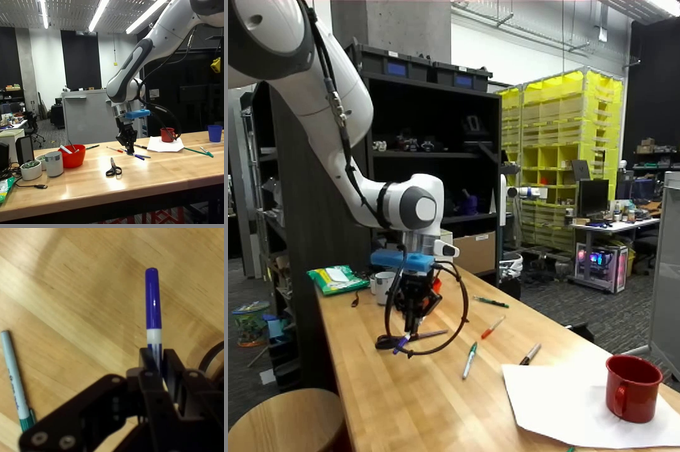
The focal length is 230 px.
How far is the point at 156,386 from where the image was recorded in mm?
115

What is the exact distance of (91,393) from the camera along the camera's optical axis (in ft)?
0.36

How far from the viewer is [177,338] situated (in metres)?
0.24

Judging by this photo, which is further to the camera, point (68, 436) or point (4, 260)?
point (4, 260)

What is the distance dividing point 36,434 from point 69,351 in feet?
0.51

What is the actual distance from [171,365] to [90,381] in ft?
0.38

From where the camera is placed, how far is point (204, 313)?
23.2 centimetres

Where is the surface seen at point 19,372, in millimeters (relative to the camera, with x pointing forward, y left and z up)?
(240, 96, -34)

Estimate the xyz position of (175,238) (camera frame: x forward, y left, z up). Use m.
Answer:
(0.224, -0.063, 0.100)

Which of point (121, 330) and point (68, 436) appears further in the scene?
point (121, 330)

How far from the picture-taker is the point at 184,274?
22.8 cm

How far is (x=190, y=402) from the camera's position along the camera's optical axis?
114 mm

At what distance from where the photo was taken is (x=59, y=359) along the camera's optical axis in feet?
0.78

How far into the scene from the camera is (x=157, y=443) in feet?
0.23

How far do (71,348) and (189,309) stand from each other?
0.418 ft

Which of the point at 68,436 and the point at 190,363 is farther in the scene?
the point at 190,363

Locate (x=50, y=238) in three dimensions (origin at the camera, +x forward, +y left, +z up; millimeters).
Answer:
(224, 60, 99)

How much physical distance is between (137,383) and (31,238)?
0.599ft

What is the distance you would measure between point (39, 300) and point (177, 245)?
5.82 inches

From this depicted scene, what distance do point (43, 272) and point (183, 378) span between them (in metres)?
0.17

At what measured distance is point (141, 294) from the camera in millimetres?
230
